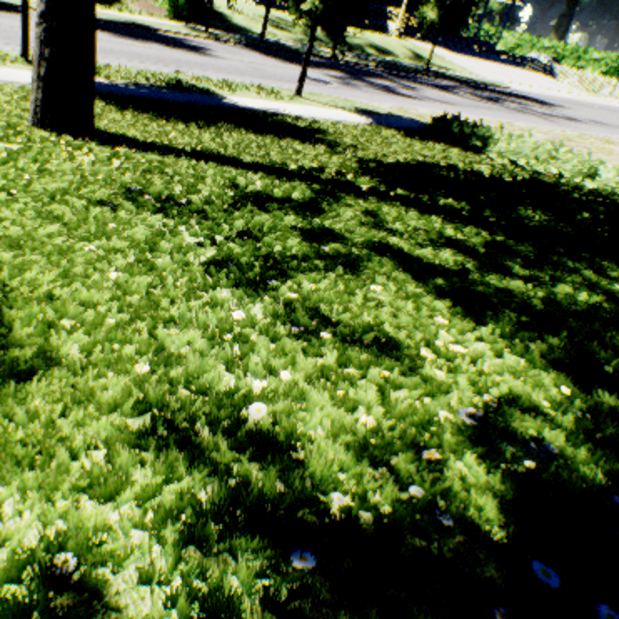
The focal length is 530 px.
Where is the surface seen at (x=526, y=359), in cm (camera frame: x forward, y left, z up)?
(330, -121, -26)

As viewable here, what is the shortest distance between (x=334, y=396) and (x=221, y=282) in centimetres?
123

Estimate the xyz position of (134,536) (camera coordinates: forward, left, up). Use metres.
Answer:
(1.75, 0.56, -0.71)

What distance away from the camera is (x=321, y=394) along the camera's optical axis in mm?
2558

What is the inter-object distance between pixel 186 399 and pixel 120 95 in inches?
384

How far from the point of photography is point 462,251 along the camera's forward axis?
4.74 m

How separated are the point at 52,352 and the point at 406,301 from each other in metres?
2.18

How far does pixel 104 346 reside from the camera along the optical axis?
2.48 meters

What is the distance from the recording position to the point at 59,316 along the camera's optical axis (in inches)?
103

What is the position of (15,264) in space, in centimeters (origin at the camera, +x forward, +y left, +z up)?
(286, 168, 25)

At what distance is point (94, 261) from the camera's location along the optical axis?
314cm

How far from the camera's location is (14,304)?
2.56 meters

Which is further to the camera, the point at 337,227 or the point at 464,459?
the point at 337,227

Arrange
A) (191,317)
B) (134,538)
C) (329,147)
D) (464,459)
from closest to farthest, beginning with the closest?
(134,538)
(464,459)
(191,317)
(329,147)

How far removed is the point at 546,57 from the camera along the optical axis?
4796 cm

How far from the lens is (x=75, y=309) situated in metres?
2.61

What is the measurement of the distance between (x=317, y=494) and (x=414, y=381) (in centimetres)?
96

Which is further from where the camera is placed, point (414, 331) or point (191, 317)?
point (414, 331)

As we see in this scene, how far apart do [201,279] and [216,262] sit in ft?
0.97

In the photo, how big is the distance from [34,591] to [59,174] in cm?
416

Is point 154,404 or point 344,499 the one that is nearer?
point 344,499

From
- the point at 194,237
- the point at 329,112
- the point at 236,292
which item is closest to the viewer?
the point at 236,292

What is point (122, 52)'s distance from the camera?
14.6m
